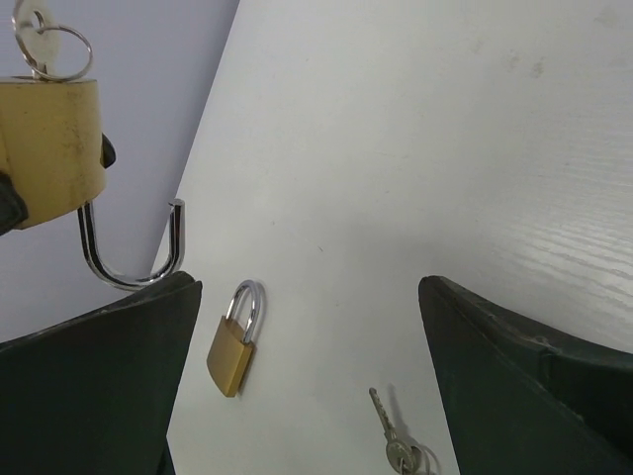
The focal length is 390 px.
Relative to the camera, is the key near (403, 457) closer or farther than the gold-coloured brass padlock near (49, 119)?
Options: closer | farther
farther

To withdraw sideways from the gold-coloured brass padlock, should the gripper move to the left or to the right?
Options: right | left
right

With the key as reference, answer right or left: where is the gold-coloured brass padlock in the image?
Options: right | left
left

